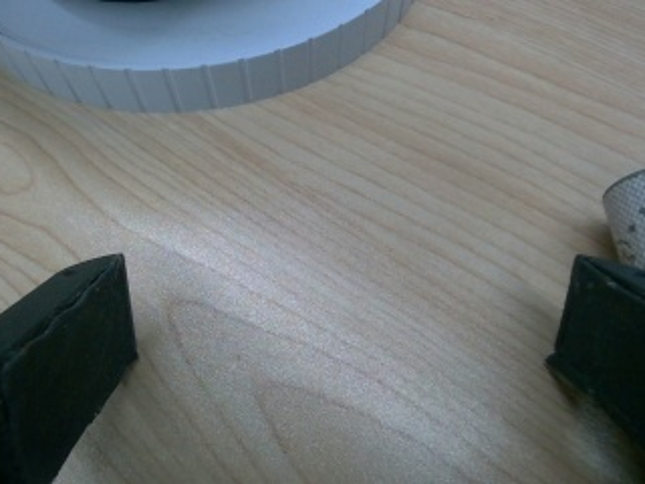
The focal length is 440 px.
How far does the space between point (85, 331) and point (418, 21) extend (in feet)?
0.446

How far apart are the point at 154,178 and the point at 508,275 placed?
0.092m

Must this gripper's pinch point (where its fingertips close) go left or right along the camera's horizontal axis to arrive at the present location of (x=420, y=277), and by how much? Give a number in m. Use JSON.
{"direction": "right", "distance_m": 0.018}

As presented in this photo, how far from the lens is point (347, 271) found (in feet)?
0.339

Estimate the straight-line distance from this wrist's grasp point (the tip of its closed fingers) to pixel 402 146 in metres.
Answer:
0.038

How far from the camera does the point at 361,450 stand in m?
0.086

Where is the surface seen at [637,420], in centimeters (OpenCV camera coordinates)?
(4.9, 2.8, 7.0)

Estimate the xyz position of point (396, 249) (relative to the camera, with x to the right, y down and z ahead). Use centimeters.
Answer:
(1.8, 0.2, 10.7)

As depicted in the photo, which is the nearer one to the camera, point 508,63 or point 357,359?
point 357,359

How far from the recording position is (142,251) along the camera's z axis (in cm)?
10.4

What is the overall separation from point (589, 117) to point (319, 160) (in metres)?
0.079

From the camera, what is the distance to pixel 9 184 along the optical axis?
11.2 cm

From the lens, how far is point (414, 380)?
93 millimetres

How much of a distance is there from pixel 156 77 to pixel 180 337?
69 millimetres

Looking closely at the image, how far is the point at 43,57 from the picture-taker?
0.114 m

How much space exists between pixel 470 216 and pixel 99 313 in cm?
8.6

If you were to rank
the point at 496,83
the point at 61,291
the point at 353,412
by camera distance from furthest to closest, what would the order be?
the point at 496,83
the point at 353,412
the point at 61,291

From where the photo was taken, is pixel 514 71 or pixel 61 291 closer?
pixel 61 291

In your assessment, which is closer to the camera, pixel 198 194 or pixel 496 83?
pixel 198 194

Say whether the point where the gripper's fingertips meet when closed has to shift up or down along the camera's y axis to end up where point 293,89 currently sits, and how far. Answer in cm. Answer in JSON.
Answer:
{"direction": "up", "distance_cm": 5.1}

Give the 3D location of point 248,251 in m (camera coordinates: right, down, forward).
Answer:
(-0.018, 0.002, 0.105)

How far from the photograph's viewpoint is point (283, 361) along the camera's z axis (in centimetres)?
9.3

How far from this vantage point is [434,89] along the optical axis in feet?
0.430

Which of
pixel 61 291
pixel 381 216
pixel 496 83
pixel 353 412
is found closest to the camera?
pixel 61 291

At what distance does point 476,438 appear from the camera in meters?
0.088

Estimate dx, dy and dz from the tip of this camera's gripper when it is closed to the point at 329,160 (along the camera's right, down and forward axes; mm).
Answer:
(-3, -28, 5)

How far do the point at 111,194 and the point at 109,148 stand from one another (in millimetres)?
16
